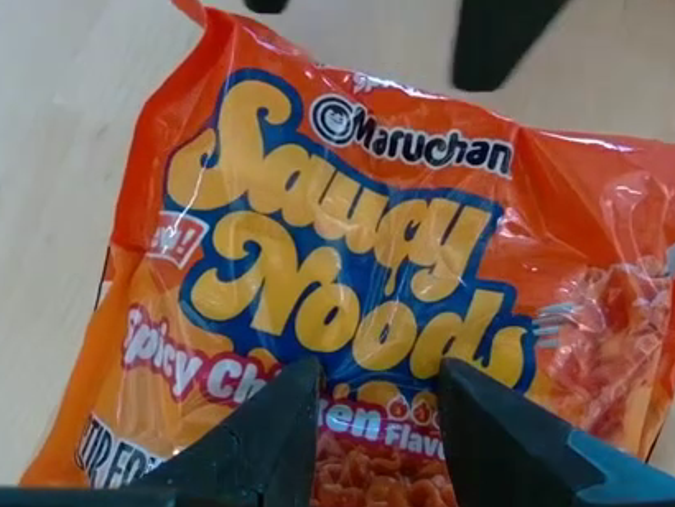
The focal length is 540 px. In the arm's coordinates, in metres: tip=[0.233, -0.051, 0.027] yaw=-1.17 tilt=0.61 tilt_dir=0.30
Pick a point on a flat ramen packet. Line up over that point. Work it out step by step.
Flat ramen packet: pixel (369, 313)
Where the gripper would land: (375, 379)
Error right in the image: about -0.002 m
Error up in the image: about 0.012 m
Image right, in the arm's axes = (cos(yaw), sin(yaw)) = (cos(-1.17), sin(-1.17)) = (0.390, -0.921)
Image up, in the arm's axes = (-sin(yaw), cos(yaw)) = (0.921, 0.390)
Move = error right * image right + error up * image up = -0.002 * (0.390, -0.921) + 0.012 * (0.921, 0.390) = (0.010, 0.007) m
Target = tip + move = (0.233, -0.051) + (0.010, 0.007) = (0.243, -0.044) m
Distance to move = sqrt(0.010^2 + 0.007^2) = 0.012 m
Lined up before moving (within 0.02 m)? 0.012 < 0.02, so yes
